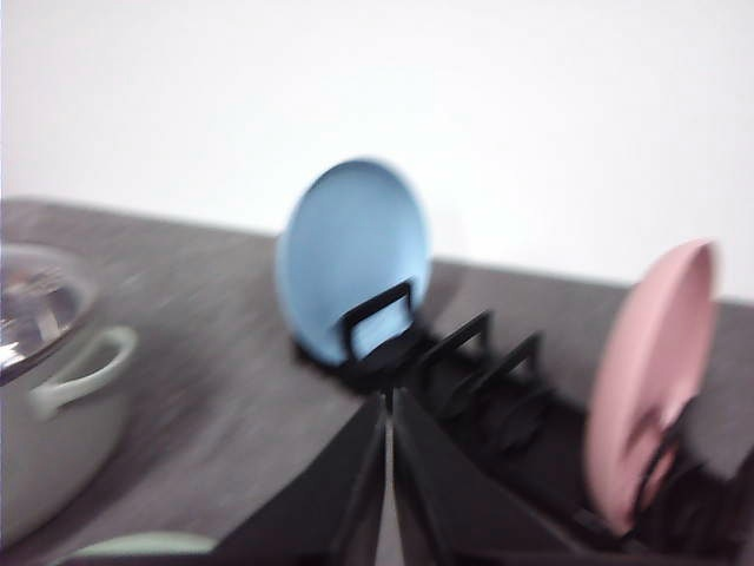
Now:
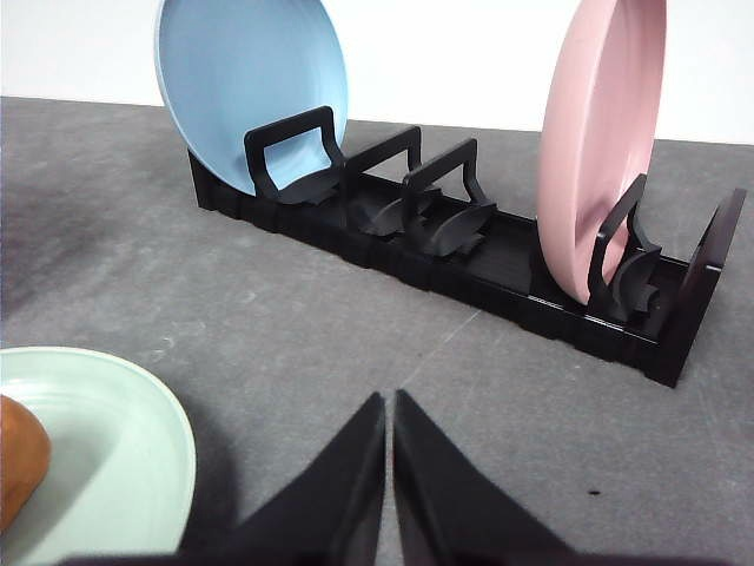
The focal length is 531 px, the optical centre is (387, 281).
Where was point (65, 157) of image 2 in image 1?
[184, 293]
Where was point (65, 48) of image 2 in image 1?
[188, 182]
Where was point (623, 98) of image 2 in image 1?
[674, 328]
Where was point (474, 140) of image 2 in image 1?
[540, 336]
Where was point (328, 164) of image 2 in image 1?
[404, 327]
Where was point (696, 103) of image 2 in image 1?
out of view
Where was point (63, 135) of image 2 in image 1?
[182, 266]
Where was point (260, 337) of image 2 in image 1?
hidden
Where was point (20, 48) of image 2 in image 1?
[150, 178]
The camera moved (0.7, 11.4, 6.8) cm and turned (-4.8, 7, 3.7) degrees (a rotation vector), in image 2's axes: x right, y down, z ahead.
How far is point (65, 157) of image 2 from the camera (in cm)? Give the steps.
Same point in image 1: (184, 293)
Lens distortion: small
Without the rotation = (184, 293) rotated by (4.8, -7, -3.7) degrees = (105, 264)
Shift in y = 264 - 157 = 107 px
Pixels from centre = 264 - 281 = -17 px
Depth = (focal length * move down - pixels from centre * move ahead) / shift = (531 * 11.4 - (-17) * 6.8) / 107 = (6053.4 - (-115.6)) / 107 = 6169 / 107 = 57.7 cm
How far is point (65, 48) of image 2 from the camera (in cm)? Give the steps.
Same point in image 1: (188, 182)
Lens distortion: small
Without the rotation = (188, 182) rotated by (4.8, -7, -3.7) degrees = (97, 144)
Shift in y = 144 - 48 = 96 px
Pixels from centre = 144 - 281 = -137 px
Depth = (focal length * move down - pixels from centre * move ahead) / shift = (531 * 11.4 - (-137) * 6.8) / 96 = (6053.4 - (-931.6)) / 96 = 6985 / 96 = 72.8 cm
